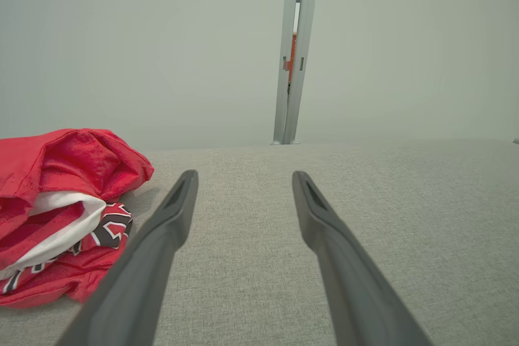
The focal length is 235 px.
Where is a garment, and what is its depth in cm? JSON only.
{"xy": [21, 212], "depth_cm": 16.4}
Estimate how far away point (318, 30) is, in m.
0.629
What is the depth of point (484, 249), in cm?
23.9
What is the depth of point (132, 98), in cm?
66.9
